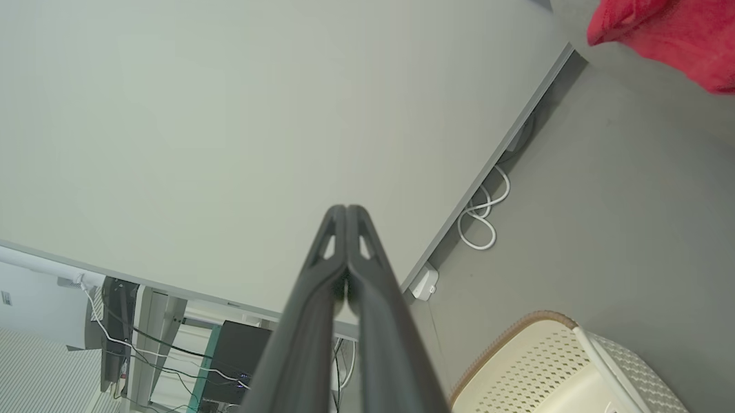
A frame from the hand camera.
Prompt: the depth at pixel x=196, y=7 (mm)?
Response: 533 mm

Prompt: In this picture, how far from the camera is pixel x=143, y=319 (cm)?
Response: 102.2 cm

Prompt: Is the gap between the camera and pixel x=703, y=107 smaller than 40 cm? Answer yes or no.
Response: yes

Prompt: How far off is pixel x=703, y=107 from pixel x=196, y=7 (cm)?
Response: 66.3 cm

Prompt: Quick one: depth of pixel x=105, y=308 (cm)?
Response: 96.5 cm

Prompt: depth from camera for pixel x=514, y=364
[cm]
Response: 50.0 cm

